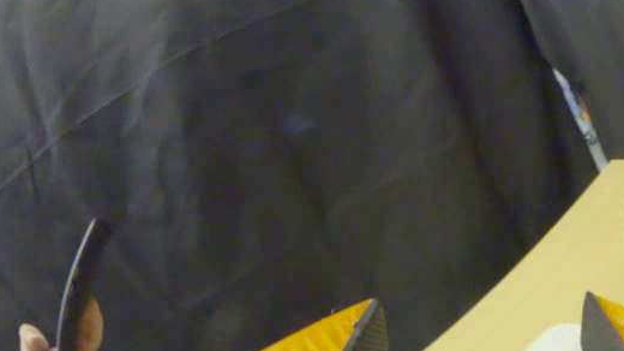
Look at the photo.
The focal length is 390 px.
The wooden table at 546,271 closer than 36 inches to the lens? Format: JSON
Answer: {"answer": true}
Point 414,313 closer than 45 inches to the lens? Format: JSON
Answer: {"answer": true}
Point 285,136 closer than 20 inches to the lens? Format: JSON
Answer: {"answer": false}
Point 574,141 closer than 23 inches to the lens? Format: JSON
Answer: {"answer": false}
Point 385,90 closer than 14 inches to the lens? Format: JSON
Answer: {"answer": false}
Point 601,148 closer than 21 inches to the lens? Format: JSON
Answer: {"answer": false}
